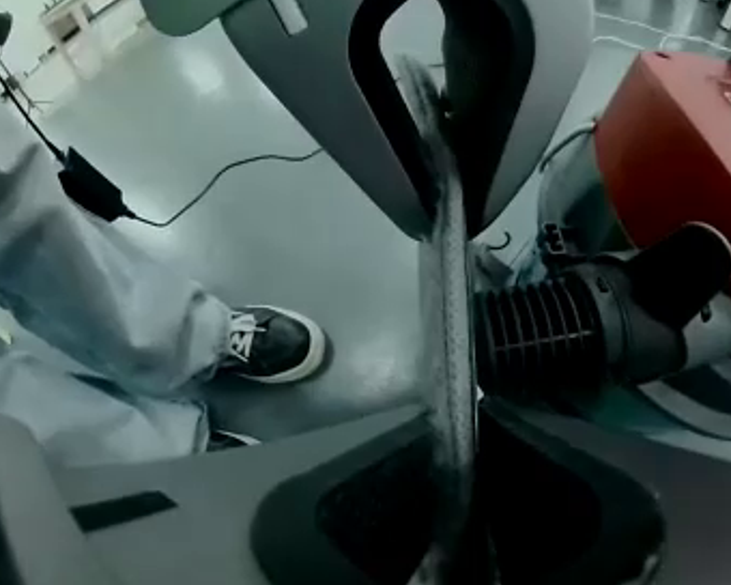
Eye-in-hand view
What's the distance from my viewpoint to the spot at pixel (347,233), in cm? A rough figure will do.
approximately 62 cm

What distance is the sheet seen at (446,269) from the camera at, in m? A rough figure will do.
approximately 0.12 m

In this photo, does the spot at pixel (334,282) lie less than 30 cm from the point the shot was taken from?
no

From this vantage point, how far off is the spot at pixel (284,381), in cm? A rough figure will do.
approximately 55 cm

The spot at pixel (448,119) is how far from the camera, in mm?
approximately 113 mm

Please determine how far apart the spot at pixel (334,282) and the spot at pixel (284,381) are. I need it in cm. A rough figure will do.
approximately 18 cm

